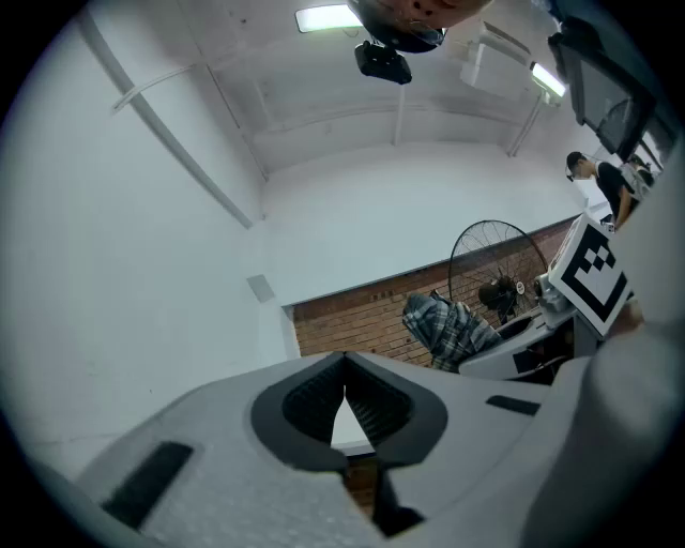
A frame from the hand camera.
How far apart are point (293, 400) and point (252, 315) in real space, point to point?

1.20 meters.

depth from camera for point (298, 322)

1.34 meters.

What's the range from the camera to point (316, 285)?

1.26 meters.

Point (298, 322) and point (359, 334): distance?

0.53 meters.

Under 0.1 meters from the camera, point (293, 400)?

Yes.

